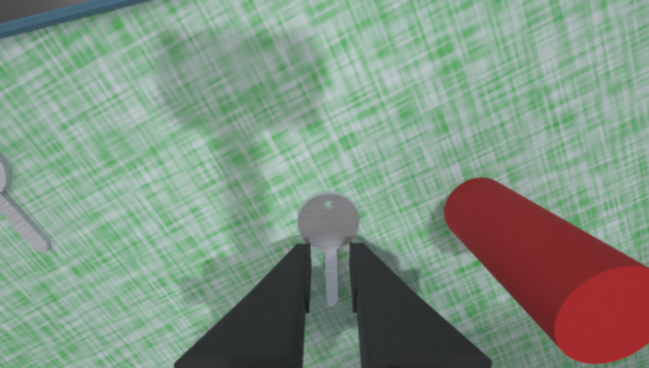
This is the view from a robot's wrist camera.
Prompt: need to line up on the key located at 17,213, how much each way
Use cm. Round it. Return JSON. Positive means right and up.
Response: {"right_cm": -12, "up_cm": 2}

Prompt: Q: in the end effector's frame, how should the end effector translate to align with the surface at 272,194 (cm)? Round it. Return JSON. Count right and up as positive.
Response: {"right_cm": -2, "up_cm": 2}

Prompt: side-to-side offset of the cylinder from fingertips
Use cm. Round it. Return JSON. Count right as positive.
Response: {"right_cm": 5}

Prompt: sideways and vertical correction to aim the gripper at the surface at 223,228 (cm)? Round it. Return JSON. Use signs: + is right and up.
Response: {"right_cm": -4, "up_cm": 1}

